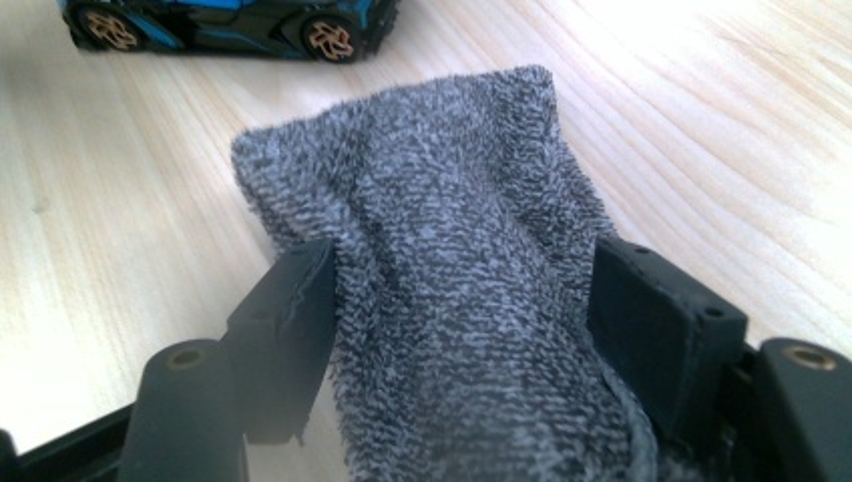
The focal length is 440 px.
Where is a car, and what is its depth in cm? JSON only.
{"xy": [332, 31], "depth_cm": 15.9}
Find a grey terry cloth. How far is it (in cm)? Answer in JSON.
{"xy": [431, 175], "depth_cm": 9.5}
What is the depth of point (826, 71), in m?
0.166
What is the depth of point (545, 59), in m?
0.173
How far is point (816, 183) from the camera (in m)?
0.146
